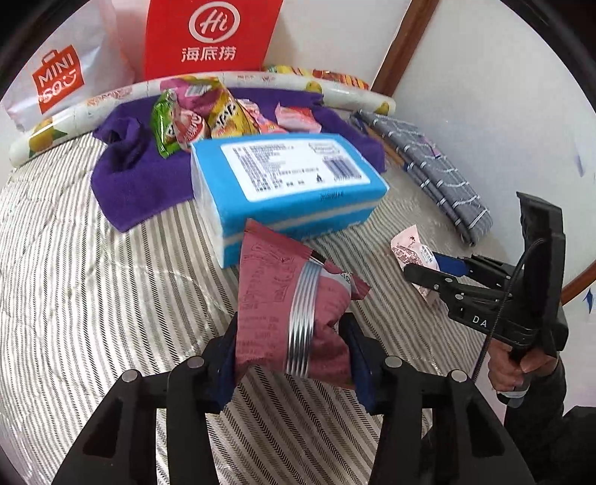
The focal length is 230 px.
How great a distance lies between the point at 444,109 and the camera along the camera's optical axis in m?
0.51

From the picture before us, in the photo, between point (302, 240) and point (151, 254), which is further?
point (302, 240)

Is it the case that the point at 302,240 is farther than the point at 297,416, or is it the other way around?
the point at 302,240

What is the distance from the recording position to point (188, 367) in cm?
6.7

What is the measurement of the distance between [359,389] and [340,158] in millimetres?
179

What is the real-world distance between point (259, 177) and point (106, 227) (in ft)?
0.48

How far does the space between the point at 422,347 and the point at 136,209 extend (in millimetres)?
282

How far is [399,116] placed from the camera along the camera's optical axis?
2.140ft

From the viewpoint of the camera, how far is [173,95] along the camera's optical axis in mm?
207

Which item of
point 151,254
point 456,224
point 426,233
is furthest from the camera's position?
point 456,224

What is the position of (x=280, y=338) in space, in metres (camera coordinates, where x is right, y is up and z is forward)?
(-0.007, -0.038, 0.086)

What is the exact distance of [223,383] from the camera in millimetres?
67

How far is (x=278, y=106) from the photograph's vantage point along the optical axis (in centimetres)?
27.5

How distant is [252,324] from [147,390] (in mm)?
51

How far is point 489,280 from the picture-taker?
0.573ft

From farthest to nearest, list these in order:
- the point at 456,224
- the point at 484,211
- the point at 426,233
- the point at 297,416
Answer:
1. the point at 484,211
2. the point at 456,224
3. the point at 426,233
4. the point at 297,416

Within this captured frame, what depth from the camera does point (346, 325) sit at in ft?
0.33

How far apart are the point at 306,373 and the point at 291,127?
270 mm

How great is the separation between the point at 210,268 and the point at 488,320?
0.21m

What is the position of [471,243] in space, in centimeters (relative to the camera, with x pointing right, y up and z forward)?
(27.6, 0.5, 29.1)

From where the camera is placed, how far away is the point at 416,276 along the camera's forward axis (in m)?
0.20

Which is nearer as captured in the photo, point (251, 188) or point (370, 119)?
point (251, 188)

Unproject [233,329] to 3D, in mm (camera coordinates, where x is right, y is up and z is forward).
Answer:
(-28, -38, 94)
